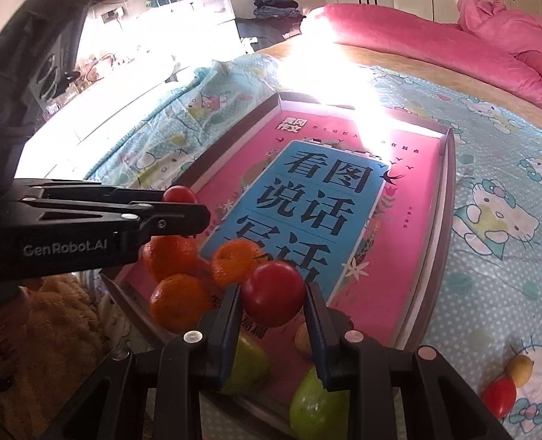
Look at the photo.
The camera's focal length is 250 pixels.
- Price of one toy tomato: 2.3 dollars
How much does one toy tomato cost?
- 2.3 dollars
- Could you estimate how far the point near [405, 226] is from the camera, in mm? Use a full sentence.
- The picture puts the point near [405, 226] at a depth of 170 mm.
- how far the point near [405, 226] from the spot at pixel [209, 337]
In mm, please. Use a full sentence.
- Measured point to point, the point near [405, 226] and the spot at pixel [209, 337] are 159 mm apart.
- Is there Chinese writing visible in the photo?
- Yes, there is.
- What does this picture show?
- A black robotic gripper holds a shiny red round object above an open box with a pink interior, which contains orange and green fruit-like items and sits on a patterned light blue cloth.
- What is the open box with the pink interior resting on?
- It is resting on a light blue patterned cloth.
